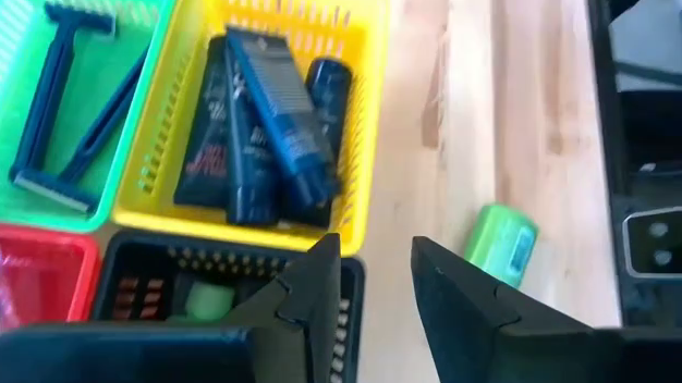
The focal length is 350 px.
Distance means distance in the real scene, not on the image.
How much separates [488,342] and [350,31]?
21.0 centimetres

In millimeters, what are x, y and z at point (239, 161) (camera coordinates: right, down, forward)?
(-56, -16, 195)

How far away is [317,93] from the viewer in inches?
8.80

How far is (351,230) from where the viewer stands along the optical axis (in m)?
0.182

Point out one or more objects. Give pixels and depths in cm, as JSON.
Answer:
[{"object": "yellow basket", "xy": [358, 204], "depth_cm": 18.5}, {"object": "green bottle", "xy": [206, 301], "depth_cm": 18.6}, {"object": "black basket", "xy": [136, 282], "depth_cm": 17.1}, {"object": "green basket", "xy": [15, 116], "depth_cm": 21.2}]

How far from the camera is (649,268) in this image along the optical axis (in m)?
0.228

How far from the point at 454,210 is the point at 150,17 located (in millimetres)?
242

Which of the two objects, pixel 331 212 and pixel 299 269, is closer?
pixel 299 269

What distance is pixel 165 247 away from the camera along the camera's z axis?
0.547 ft

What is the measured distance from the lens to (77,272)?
0.163 m

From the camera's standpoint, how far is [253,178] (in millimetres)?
195

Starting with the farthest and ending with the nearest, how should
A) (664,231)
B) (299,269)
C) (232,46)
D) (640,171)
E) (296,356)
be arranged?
(640,171) > (664,231) > (232,46) > (299,269) > (296,356)

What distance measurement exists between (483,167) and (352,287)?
150mm

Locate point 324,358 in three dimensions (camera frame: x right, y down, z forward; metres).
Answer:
(-0.004, 0.037, 0.077)

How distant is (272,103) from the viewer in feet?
0.627

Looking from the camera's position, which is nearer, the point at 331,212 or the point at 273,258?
the point at 273,258

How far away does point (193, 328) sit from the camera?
0.036 m

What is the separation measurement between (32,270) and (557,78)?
37.7 centimetres
